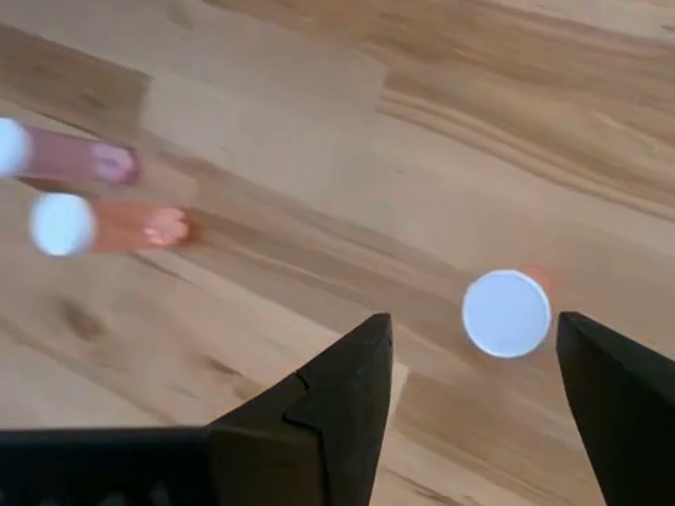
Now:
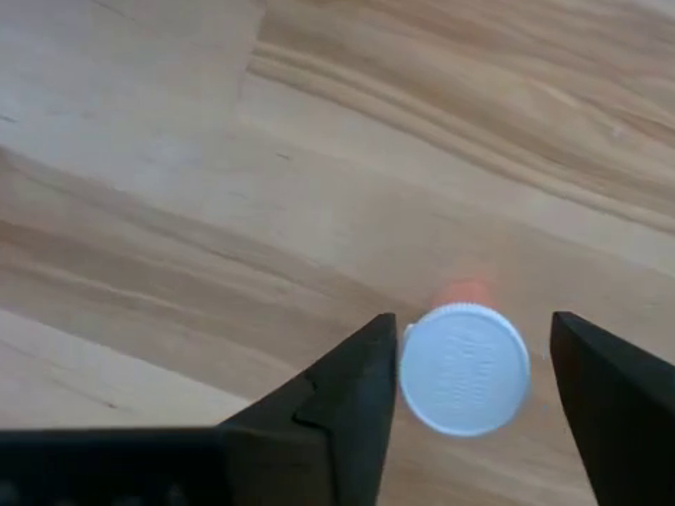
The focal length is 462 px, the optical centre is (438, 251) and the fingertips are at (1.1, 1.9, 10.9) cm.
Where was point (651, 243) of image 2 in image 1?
out of view
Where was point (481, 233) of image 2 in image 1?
[542, 229]
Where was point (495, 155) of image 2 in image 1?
[555, 169]
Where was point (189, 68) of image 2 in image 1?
[336, 111]
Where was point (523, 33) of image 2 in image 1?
[577, 73]
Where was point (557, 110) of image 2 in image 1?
[605, 132]
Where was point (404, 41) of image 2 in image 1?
[487, 85]
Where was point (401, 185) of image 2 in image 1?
[482, 192]
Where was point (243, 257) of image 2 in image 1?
[365, 243]
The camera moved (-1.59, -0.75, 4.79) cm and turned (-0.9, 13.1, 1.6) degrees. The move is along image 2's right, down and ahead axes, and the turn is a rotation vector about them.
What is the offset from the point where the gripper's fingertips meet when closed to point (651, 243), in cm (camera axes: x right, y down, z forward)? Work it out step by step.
In image 1: out of view, so can't triangulate
Estimated depth ≈ 14.9 cm
Right of the camera = (x - centre x) · depth / focal length = (651 - 438) · 14.9 / 462 = 6.9 cm
Down from the camera = (y - centre y) · depth / focal length = (243 - 251) · 14.9 / 462 = -0.3 cm
From the fingertips = (right, down, depth) - fingertips = (6.9, -0.3, 14.9) - (1.1, 1.9, 10.9) = (5.8, -2.2, 4.0) cm
Is that point where the fingertips would close? no
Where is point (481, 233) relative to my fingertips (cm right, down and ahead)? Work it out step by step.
In image 1: (542, 229)
Lens distortion: small
Corrected for the turn = (542, 229) rotated by (0.9, -13.1, -1.6) degrees = (434, 221)
Parallax in x = 434 - 481 = -47 px
Pixels from centre = 434 - 438 = -4 px
Depth = (focal length · move right - pixels from centre · move ahead) / parallax = (462 · (-1.59) - (-4) · 4.79) / (-47) = (-734.58 - (-19.16)) / (-47) = -715.42 / (-47) = 15.2 cm
Right of the camera = (x - centre x) · depth / focal length = (481 - 438) · 15.2 / 462 = 1.4 cm
Down from the camera = (y - centre y) · depth / focal length = (233 - 251) · 15.2 / 462 = -0.6 cm
From the fingertips = (right, down, depth) - fingertips = (1.4, -0.6, 15.2) - (1.1, 1.9, 10.9) = (0.3, -2.5, 4.3) cm
Is that point where the fingertips would close? no
